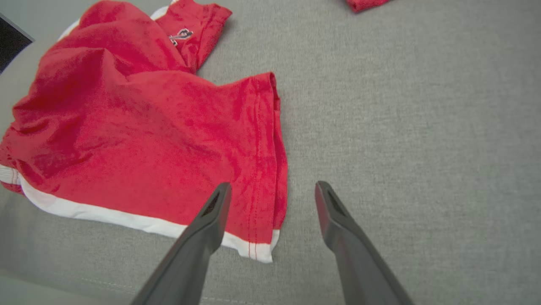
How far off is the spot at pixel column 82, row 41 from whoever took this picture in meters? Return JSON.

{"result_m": 0.194}

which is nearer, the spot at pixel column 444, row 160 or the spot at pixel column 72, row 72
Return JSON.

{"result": "spot at pixel column 444, row 160"}

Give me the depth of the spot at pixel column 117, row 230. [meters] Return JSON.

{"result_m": 0.171}

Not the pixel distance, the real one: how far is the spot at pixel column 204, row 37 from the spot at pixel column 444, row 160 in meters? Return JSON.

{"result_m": 0.234}

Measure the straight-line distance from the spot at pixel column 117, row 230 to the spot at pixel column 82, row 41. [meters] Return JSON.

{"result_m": 0.183}

